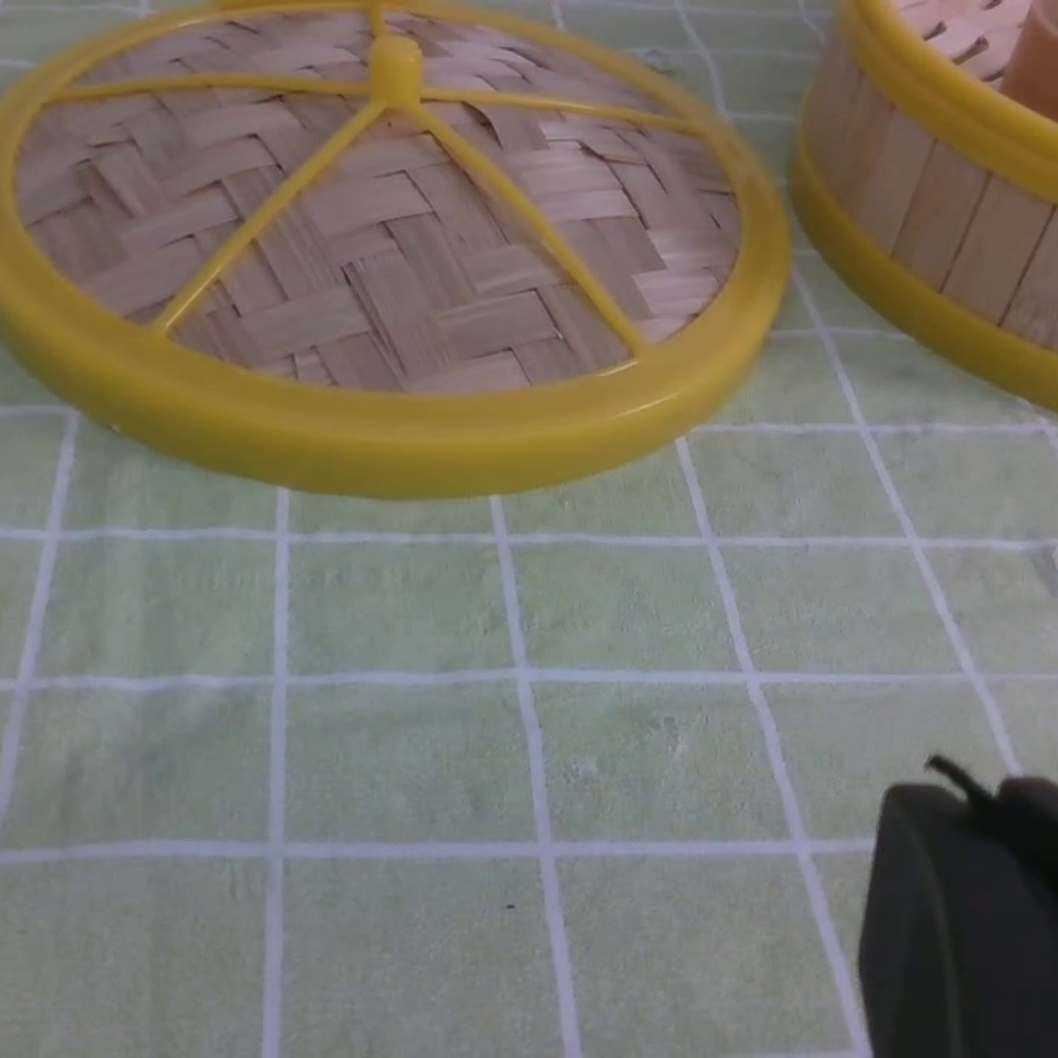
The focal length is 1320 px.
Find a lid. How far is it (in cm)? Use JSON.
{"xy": [401, 288], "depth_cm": 30.7}
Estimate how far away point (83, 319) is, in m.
0.296
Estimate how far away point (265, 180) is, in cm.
32.1
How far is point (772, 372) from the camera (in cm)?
34.5
